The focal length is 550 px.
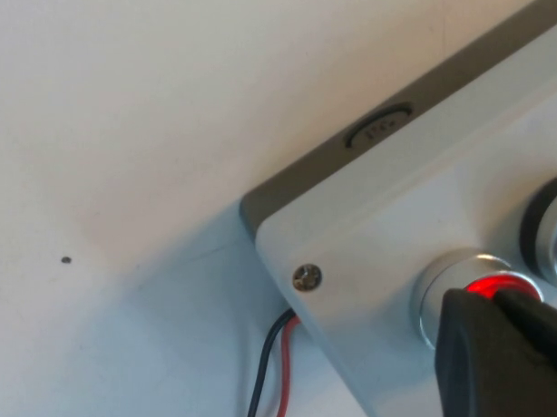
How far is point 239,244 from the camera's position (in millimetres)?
177

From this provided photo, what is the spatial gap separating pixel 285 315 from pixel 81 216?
72mm

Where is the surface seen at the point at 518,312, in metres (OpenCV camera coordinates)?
(0.044, 0.019, 0.103)

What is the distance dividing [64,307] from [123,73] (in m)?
0.074

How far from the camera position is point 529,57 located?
0.391ft

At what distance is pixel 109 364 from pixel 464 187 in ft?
0.413

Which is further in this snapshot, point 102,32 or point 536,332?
point 102,32

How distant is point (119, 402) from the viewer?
18.3cm

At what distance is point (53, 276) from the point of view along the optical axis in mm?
167

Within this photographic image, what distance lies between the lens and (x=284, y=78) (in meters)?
0.166

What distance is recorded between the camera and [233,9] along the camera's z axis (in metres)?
0.158

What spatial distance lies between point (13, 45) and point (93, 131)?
0.030 meters

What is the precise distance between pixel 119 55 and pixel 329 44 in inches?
2.41

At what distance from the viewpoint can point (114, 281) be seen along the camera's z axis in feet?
0.563

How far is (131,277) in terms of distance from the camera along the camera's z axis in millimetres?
172

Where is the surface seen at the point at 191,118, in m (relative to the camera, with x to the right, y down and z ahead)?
(-0.026, -0.027, 0.163)

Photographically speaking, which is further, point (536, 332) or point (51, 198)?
point (51, 198)

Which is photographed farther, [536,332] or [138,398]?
[138,398]

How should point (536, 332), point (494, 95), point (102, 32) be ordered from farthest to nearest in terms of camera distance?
point (102, 32) → point (494, 95) → point (536, 332)

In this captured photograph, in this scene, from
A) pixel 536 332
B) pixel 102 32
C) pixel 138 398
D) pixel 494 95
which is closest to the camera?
pixel 536 332

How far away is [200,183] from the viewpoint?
0.169m

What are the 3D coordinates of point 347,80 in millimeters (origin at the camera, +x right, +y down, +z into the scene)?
(21, -40, 170)
